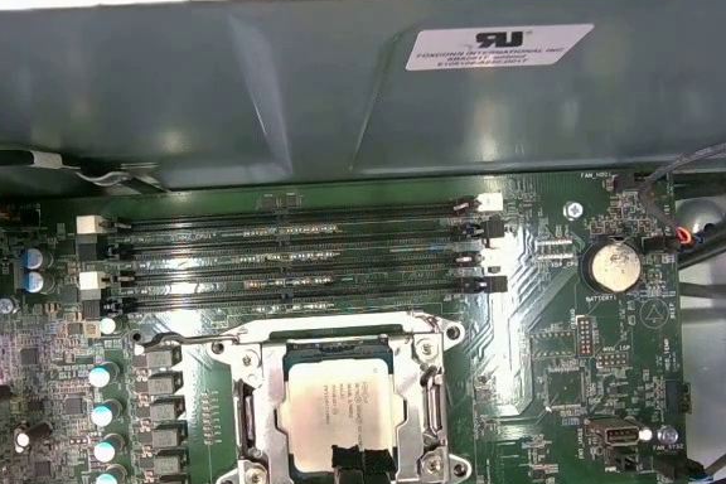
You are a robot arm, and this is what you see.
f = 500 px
Question: Let's figure out how wide the coin battery at pixel (x=615, y=269) is. Reply in plain English.
Answer: It measures about 2.4 centimeters.

Question: Not the pixel distance, the real one: how far is the cpu at pixel (x=345, y=405) from the green motherboard at pixel (x=547, y=351)? Reply in plain English.
Answer: ~8.7 centimeters

Question: how far away is the cpu at pixel (x=345, y=405) from the camera in this shot
Reply in plain English.
Answer: 19.5 centimeters from the camera.

Question: What distance is the coin battery at pixel (x=615, y=269) from the camera at? Reply in plain English.
Answer: It's about 20.0 centimeters away.

